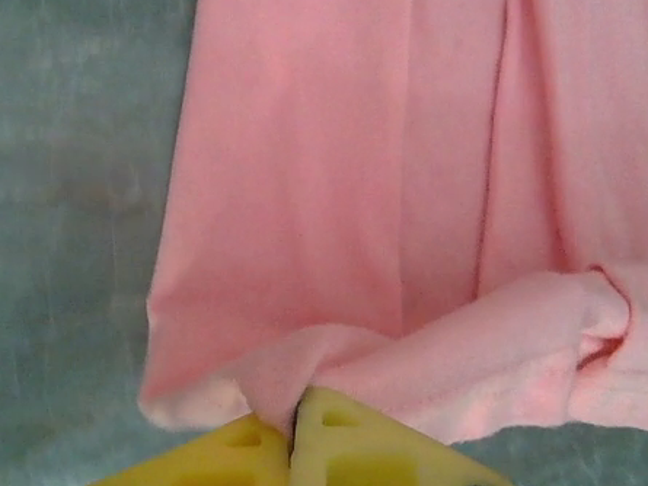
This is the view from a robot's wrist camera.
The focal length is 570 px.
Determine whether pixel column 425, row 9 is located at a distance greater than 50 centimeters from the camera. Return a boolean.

false

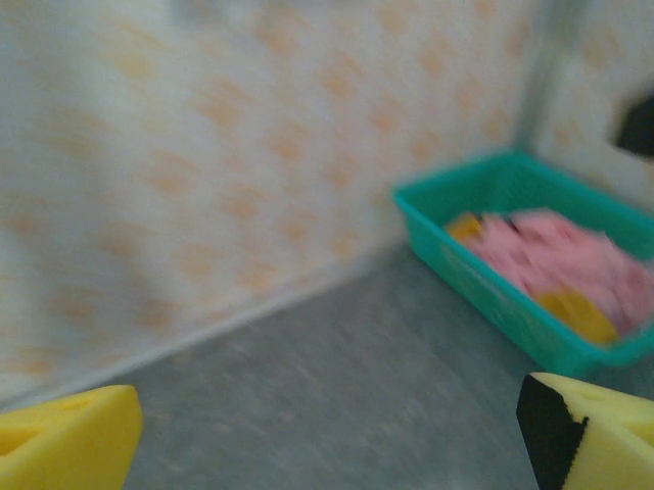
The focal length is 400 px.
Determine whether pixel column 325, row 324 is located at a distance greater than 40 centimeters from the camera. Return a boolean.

true

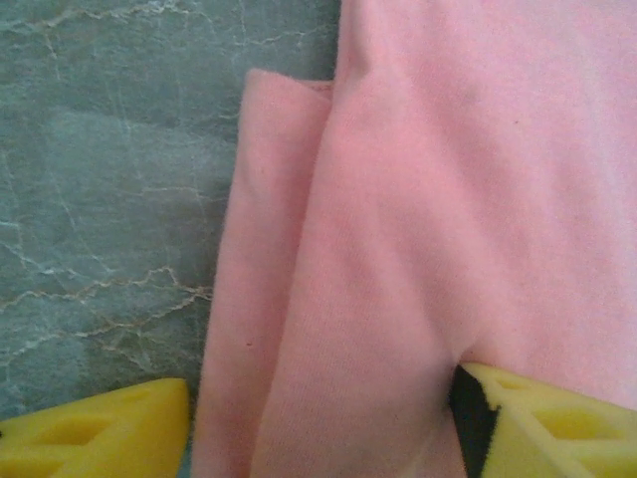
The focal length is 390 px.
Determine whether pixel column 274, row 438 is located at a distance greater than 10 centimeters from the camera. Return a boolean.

false

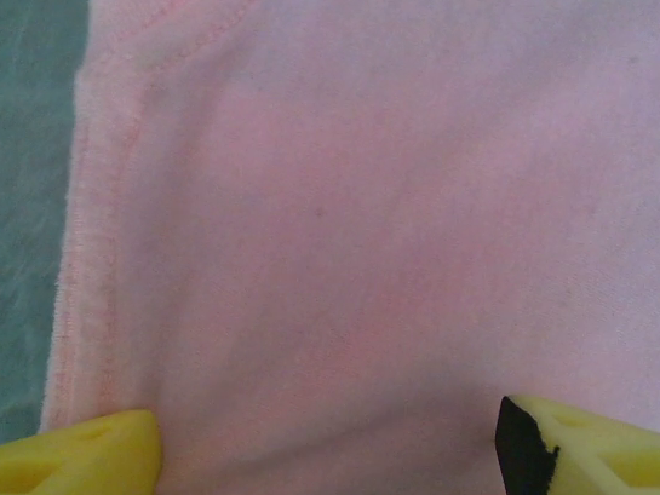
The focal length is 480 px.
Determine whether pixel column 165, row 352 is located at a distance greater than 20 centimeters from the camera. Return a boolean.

false

